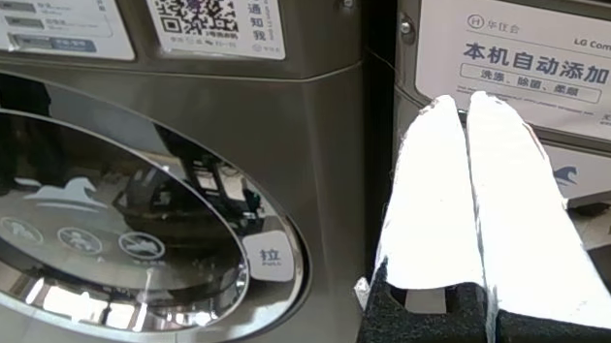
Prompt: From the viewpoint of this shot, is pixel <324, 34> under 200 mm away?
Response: nope

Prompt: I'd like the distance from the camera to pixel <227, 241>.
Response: 759 mm, roughly.

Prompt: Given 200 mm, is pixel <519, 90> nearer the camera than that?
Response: nope

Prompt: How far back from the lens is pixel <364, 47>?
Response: It's 516 mm away.

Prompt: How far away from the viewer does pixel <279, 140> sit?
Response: I'd say 586 mm.

